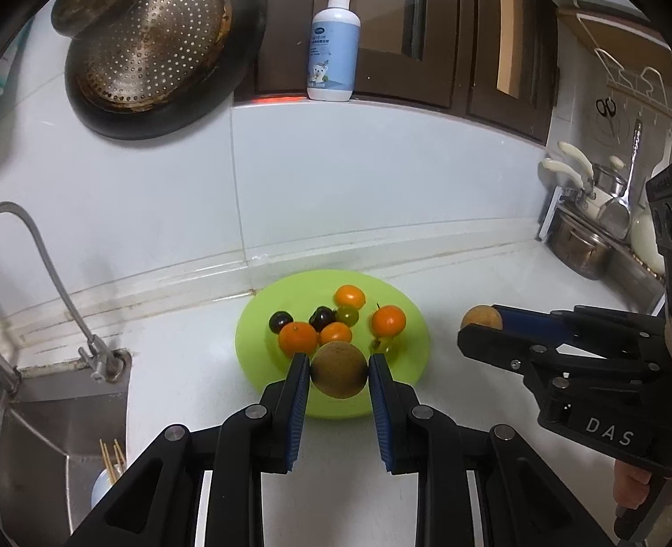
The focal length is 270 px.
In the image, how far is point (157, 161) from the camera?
0.24m

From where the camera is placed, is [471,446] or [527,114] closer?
[471,446]

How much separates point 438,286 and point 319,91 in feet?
1.07

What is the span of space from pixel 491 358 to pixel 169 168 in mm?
338

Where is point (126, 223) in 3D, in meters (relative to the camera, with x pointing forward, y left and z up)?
(0.259, 0.255, 0.066)

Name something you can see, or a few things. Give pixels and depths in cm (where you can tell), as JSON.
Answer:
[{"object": "sink", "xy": [52, 417]}, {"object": "plate", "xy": [413, 346], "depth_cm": 28.7}, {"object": "brown fruit", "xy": [338, 375], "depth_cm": 11.2}]

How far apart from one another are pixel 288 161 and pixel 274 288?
0.16 m

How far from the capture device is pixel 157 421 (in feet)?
0.67

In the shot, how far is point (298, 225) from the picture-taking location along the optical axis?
1.185 feet

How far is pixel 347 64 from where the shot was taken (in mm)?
261

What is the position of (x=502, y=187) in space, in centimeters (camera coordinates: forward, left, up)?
(46.4, -33.8, 18.1)

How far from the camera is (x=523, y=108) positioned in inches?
17.35

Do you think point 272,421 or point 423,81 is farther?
point 423,81

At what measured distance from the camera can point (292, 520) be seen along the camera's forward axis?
0.483 ft

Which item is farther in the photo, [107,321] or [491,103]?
[491,103]

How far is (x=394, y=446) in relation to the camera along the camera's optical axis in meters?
0.07

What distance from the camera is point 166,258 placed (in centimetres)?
30.9

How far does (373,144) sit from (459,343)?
0.29m
